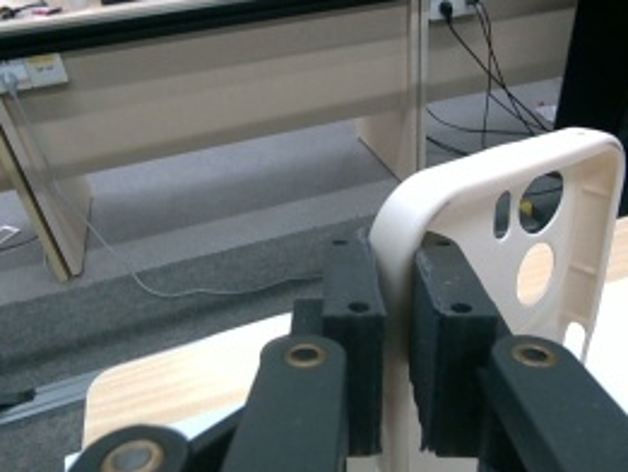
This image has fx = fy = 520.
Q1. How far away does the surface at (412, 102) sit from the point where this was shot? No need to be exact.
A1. Estimated at 171 centimetres.

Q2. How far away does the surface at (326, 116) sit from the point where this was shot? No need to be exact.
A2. Estimated at 168 centimetres.

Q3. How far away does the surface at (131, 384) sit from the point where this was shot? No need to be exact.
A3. Estimated at 45 centimetres.

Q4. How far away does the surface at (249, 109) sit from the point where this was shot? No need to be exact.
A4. Estimated at 160 centimetres.

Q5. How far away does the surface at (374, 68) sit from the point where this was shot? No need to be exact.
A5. Estimated at 163 centimetres.

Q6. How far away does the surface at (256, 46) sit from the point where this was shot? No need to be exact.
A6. Estimated at 150 centimetres.

